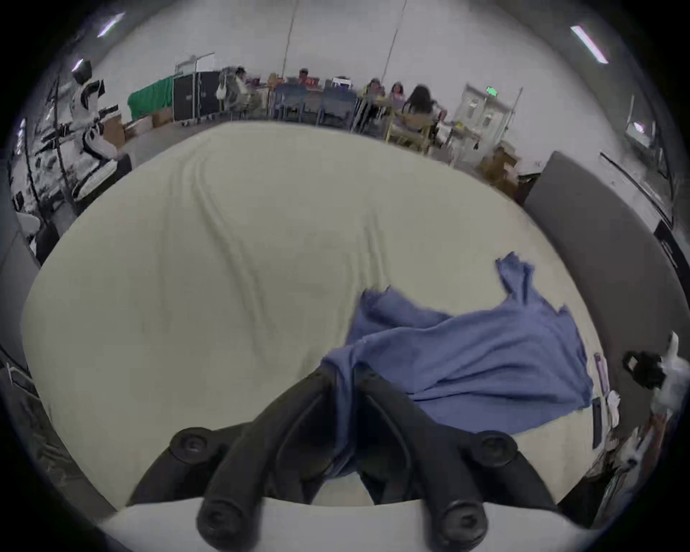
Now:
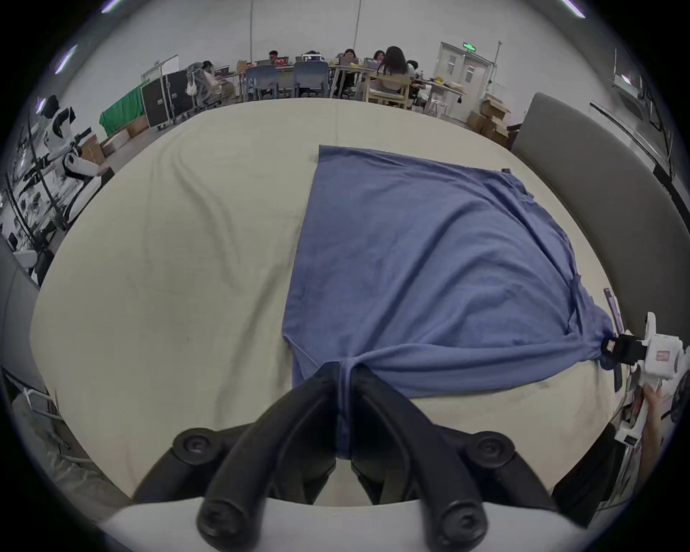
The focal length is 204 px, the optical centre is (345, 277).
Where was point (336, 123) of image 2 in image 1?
[361, 170]
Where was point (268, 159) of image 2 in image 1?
[294, 206]
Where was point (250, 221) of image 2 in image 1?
[276, 288]
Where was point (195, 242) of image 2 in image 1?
[214, 299]
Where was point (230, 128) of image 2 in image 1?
[253, 152]
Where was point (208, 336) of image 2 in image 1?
[234, 410]
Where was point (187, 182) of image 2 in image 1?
[204, 213]
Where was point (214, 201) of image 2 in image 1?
[235, 249]
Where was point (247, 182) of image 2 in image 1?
[271, 234]
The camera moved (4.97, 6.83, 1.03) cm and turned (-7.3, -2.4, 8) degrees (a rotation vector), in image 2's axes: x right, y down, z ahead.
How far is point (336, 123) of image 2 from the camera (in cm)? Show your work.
Same point in image 1: (361, 170)
Lens distortion: too large to triangulate
Depth ≈ 52.1 cm
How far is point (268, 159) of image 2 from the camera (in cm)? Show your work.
Same point in image 1: (294, 206)
Lens distortion: too large to triangulate
Depth ≈ 35.1 cm
